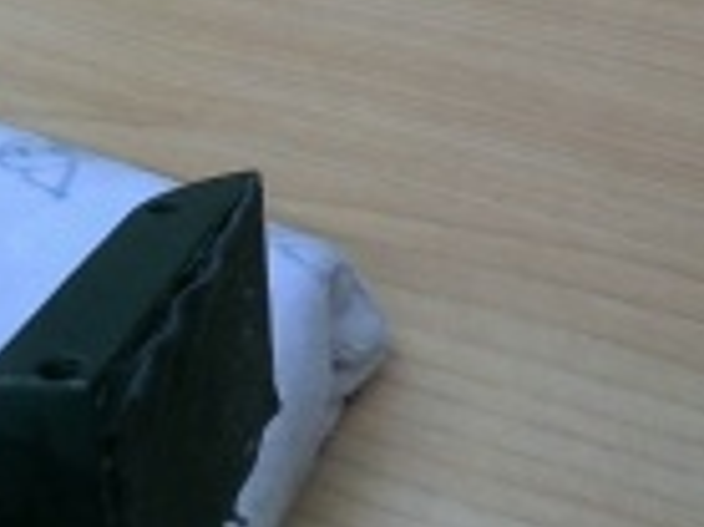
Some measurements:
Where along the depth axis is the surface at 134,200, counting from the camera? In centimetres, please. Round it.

20 cm, roughly.

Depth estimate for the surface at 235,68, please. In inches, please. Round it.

Somewhere near 10 in.

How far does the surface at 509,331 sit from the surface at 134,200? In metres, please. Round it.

About 0.07 m, straight-line.

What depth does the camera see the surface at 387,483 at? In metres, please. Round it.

Its depth is about 0.19 m.

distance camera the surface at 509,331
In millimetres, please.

Approximately 199 mm.

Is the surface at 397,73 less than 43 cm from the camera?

yes

